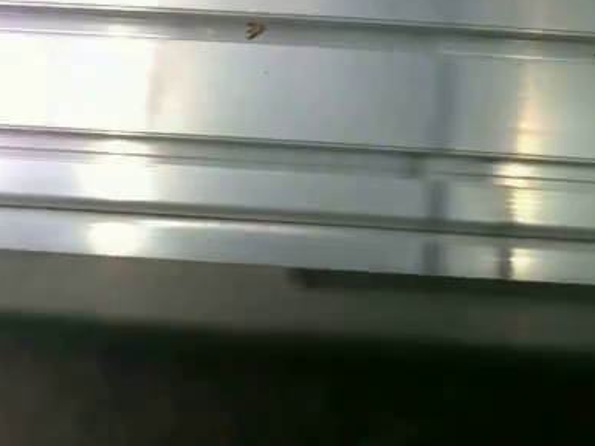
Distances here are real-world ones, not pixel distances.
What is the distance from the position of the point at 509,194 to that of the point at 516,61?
4.3 cm

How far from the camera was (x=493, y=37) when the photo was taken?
203 mm

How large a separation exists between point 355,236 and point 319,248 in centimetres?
1.3

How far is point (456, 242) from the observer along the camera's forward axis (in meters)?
0.21

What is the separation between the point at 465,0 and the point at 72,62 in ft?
0.43

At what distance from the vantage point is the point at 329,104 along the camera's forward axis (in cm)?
20.4

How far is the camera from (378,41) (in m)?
0.20

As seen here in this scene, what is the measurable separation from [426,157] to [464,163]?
12 millimetres

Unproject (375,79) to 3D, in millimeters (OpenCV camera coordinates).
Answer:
(25, -47, 204)

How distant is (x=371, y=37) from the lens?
0.20 m

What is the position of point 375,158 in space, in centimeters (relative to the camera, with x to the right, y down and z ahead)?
(2.6, -2.1, 20.6)

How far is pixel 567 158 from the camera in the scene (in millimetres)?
206

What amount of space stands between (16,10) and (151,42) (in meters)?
0.05

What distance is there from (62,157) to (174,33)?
0.182 feet

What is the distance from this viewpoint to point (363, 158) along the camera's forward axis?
20.6 centimetres

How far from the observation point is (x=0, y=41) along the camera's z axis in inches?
7.86

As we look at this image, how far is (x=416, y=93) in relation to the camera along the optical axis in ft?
0.67

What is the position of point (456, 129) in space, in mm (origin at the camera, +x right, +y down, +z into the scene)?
(52, -31, 205)
